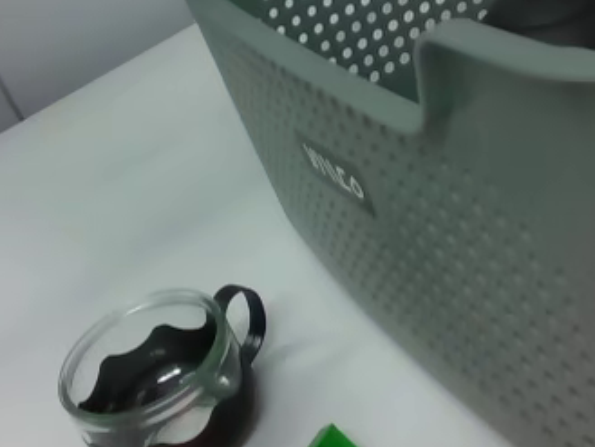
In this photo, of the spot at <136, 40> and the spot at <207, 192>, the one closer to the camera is the spot at <207, 192>.
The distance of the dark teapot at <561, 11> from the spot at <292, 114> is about 7.6 in.
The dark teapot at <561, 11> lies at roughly 21.0 in from the camera.
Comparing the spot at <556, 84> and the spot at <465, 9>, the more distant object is the spot at <465, 9>.
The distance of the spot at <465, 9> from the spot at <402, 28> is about 1.5 in.
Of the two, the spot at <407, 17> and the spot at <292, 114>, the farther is the spot at <407, 17>.
